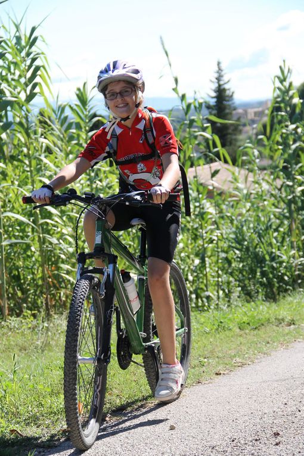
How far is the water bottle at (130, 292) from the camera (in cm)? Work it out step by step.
Endpoints: (123, 269), (135, 314)
Physical span ≈ 28.0 cm
Span in the image = sqrt((135 - 123)^2 + (314 - 269)^2) = 47 px
Focal length ≈ 1090 px
Distance = focal length * physical span / span in the image = 1090 * 28.0 / 47 = 649.4 cm
